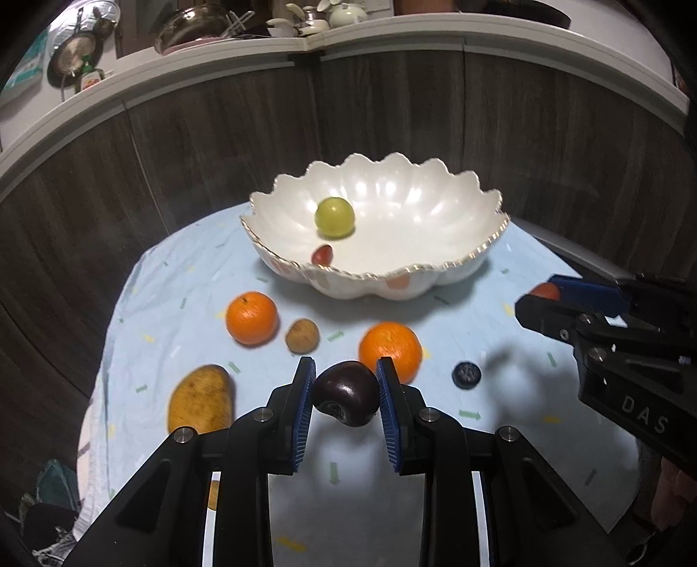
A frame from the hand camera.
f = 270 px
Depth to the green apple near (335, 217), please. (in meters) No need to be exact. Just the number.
0.29
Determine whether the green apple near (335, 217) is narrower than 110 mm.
yes
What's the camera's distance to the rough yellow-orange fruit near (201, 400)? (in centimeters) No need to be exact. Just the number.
15
